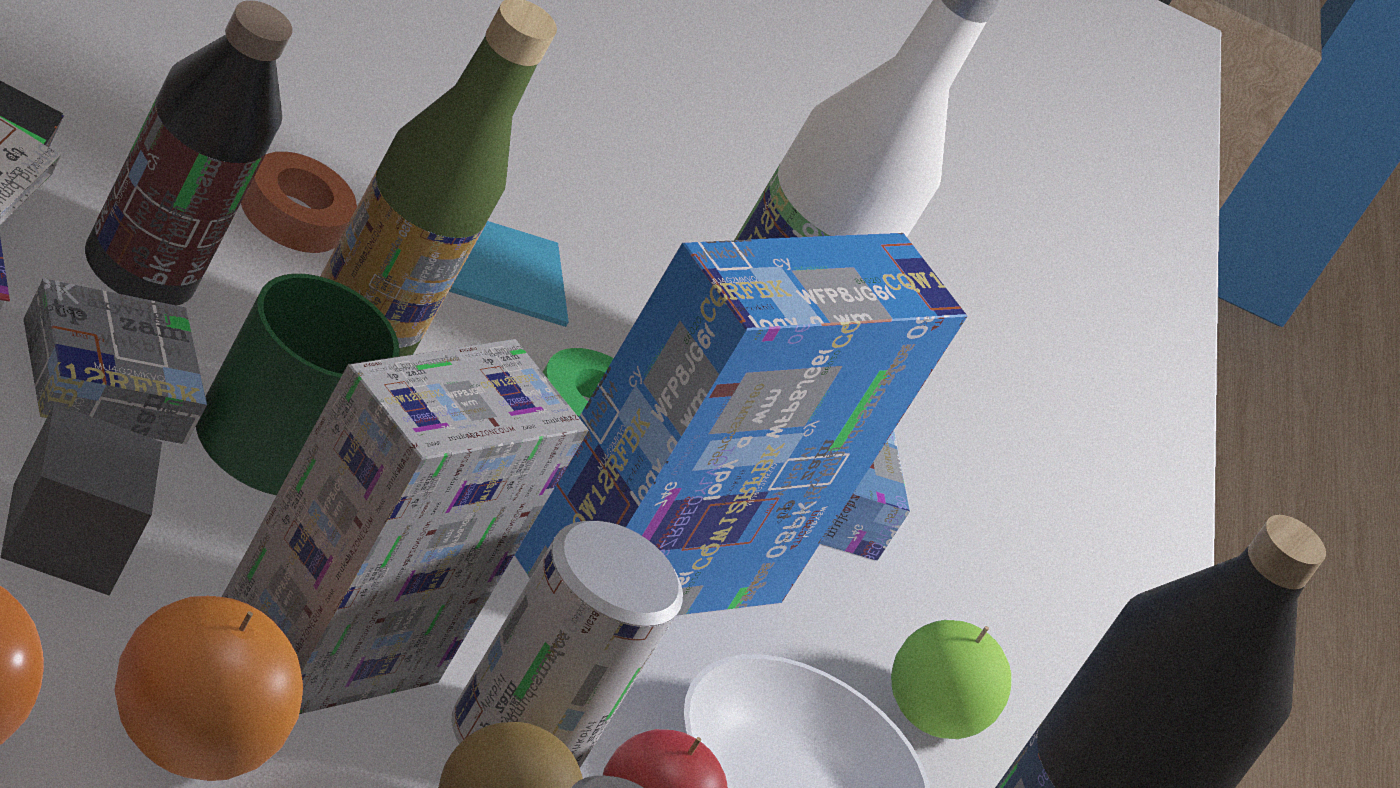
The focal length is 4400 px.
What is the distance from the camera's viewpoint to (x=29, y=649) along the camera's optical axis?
6.147 ft

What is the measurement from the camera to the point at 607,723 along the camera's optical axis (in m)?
2.048

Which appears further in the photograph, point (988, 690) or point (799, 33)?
point (799, 33)

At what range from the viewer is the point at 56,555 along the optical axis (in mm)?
2011

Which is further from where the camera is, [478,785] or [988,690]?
[988,690]

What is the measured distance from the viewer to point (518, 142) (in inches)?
96.94

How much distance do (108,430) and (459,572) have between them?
0.575ft

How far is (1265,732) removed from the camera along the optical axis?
1942 mm

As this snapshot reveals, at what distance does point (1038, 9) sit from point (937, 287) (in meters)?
0.743

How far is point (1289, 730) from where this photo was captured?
404.9 cm

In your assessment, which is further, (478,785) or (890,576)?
(890,576)

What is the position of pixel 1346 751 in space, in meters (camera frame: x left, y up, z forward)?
(-0.598, -0.331, 4.065)

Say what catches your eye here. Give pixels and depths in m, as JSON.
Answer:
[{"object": "bottle", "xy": [441, 180], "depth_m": 2.135}, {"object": "can", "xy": [575, 637], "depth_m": 1.995}]

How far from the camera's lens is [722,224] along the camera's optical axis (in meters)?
2.495

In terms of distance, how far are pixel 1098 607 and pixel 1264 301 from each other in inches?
87.65

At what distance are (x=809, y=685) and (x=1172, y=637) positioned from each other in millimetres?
291

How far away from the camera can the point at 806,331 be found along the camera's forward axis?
6.804 ft

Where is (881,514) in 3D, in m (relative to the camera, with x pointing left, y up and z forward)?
(-0.095, -0.063, 2.298)
